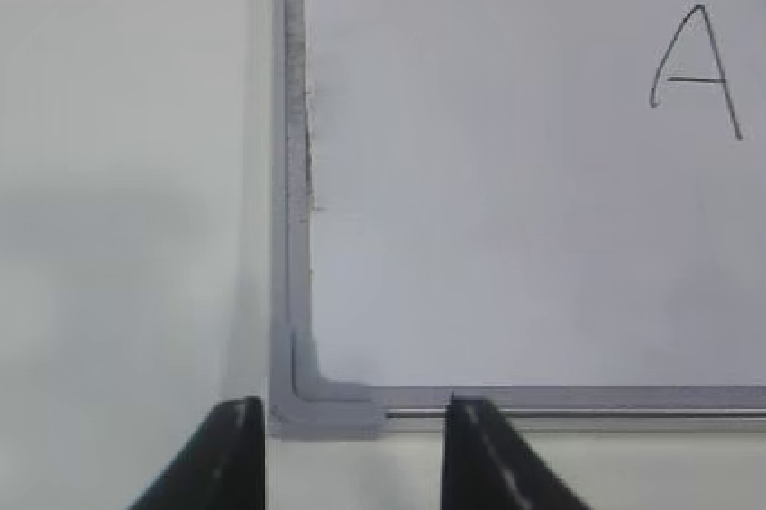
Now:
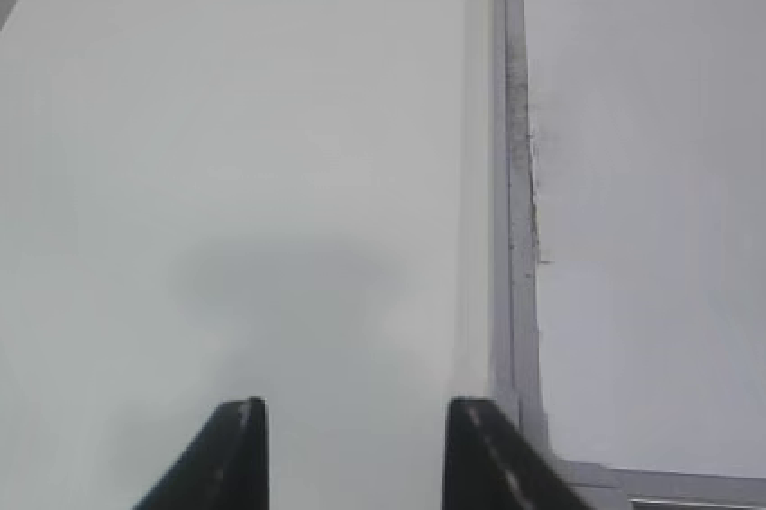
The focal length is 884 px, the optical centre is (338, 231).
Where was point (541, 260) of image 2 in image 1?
[315, 207]
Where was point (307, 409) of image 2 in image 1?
[96, 353]
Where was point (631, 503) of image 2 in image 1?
[385, 414]
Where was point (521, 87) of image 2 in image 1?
[300, 46]
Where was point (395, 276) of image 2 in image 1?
[182, 225]
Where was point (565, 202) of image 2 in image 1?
[337, 154]
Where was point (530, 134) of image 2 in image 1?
[307, 90]
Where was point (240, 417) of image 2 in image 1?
on the gripper
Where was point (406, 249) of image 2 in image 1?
[192, 199]
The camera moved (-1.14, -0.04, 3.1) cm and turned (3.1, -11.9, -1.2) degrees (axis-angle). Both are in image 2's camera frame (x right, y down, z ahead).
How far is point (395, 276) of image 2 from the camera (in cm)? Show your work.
Same point in image 1: (182, 225)
Lens distortion: small
Without the rotation = (182, 225) rotated by (-3.1, 11.9, 1.2) degrees = (367, 271)
Shift in x = 367 - 395 = -28 px
Pixels from centre = 367 - 338 = 29 px
Depth = (focal length * move right - pixels from centre * move ahead) / shift = (884 * (-1.14) - 29 * 3.1) / (-28) = (-1007.76 - 89.9) / (-28) = -1097.66 / (-28) = 39.2 cm
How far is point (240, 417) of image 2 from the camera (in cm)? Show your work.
Same point in image 1: it moves with the camera, so can't triangulate
Depth by eye ≈ 10.8 cm
